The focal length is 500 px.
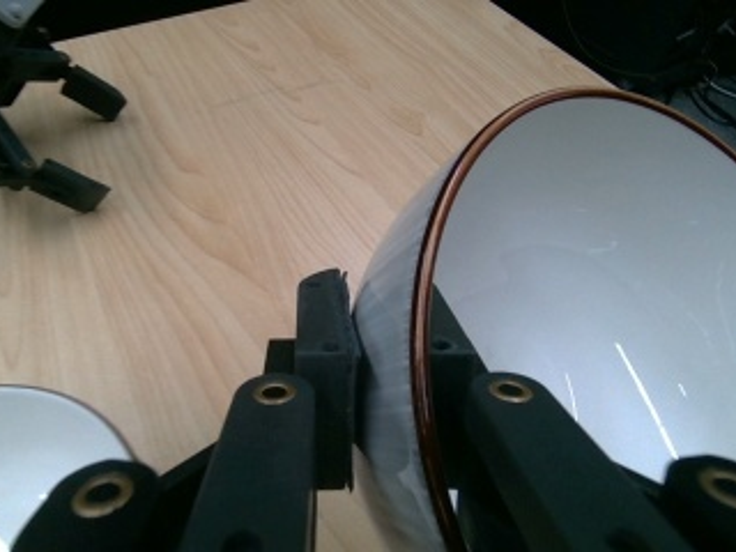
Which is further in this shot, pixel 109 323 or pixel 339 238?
pixel 339 238

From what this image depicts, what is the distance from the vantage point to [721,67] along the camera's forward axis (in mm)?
1640

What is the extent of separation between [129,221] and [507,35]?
376mm

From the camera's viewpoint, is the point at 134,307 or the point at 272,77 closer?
the point at 134,307

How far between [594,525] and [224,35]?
1.587ft

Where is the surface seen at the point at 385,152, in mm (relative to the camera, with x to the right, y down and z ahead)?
(12, -88, 359)

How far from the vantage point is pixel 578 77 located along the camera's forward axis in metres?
0.442

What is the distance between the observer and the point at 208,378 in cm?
24.5

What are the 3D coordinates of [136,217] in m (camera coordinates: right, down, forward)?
(-0.146, -0.037, 0.304)

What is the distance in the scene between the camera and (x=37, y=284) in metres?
0.268

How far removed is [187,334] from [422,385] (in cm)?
21.3

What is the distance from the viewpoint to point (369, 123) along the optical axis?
1.246 ft

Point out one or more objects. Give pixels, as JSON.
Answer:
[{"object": "tilted grey bowl", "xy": [617, 286]}]

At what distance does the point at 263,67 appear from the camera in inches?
16.26

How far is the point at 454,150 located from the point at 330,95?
0.110 metres

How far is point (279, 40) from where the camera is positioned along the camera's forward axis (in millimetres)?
441

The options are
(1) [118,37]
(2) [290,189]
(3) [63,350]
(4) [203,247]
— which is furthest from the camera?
(1) [118,37]

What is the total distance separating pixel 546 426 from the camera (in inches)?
2.48
